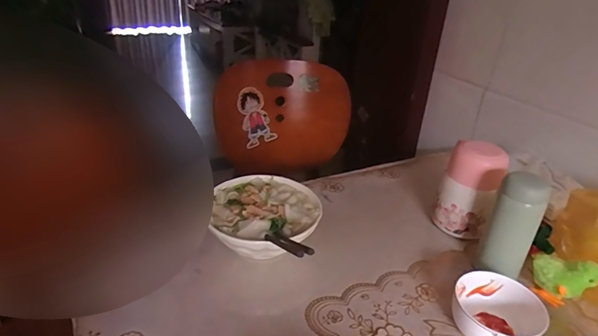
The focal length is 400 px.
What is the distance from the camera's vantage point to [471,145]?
652mm

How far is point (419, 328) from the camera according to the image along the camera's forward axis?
51.4cm

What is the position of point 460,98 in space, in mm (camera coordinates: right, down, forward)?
(422, -181, 1044)

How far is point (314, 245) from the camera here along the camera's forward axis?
636 millimetres

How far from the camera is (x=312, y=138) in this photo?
4.156ft

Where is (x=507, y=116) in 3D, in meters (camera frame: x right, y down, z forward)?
(0.497, -0.123, 0.958)

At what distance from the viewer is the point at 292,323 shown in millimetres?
504

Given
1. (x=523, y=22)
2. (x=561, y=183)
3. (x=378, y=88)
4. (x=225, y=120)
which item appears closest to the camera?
(x=561, y=183)

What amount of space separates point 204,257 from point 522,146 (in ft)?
2.46

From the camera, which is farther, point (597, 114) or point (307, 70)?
point (307, 70)

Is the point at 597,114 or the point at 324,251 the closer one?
the point at 324,251

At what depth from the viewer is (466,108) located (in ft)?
3.39

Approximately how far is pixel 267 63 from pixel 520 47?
63.8 centimetres

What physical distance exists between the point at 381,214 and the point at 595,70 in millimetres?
548

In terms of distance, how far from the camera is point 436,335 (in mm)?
506

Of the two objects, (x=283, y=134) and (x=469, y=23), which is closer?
(x=469, y=23)

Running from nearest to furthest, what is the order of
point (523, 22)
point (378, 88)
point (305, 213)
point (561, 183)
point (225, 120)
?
1. point (305, 213)
2. point (561, 183)
3. point (523, 22)
4. point (225, 120)
5. point (378, 88)

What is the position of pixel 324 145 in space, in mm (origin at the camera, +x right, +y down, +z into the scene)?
(80, -71, 1281)

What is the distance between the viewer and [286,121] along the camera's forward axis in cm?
123.4

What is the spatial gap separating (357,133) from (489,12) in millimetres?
506

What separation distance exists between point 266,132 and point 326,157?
214mm

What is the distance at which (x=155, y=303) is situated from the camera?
528 millimetres

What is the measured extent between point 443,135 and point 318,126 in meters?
0.37
